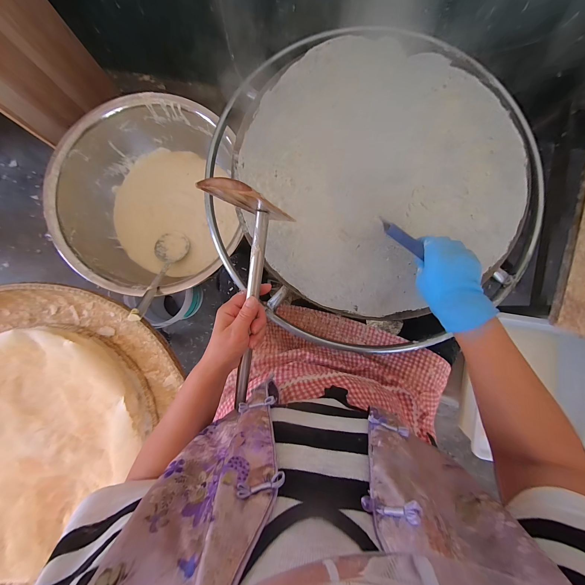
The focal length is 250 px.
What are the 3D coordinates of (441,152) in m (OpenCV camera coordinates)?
(0.308, -0.288, 0.509)

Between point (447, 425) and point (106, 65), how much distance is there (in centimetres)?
214.7

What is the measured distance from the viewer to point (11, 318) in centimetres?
66.5

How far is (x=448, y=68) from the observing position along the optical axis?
0.510 meters

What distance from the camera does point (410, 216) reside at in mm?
487

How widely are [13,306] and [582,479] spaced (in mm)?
1130

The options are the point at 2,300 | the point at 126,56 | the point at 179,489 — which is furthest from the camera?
the point at 126,56

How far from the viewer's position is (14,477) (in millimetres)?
581

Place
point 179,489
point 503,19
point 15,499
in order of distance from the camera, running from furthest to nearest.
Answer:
point 503,19 → point 15,499 → point 179,489

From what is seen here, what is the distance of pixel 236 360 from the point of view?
0.342 metres

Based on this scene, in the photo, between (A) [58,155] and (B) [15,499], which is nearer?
(B) [15,499]

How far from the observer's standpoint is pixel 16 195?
3.575ft

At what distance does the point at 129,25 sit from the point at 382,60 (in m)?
1.022

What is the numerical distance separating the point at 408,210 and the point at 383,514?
47.4 cm

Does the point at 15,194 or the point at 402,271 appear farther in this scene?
the point at 15,194

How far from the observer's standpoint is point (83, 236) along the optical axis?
727mm

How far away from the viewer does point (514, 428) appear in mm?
287

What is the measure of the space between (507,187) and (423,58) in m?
0.317

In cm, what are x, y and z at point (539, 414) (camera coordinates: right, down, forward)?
(29.0, 14.2, 28.9)

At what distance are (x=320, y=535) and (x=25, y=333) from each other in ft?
2.517

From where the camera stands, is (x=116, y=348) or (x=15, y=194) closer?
(x=116, y=348)

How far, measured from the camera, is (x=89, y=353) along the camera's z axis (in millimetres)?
587

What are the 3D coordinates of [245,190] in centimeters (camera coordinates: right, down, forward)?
(-4.0, -8.6, 20.8)
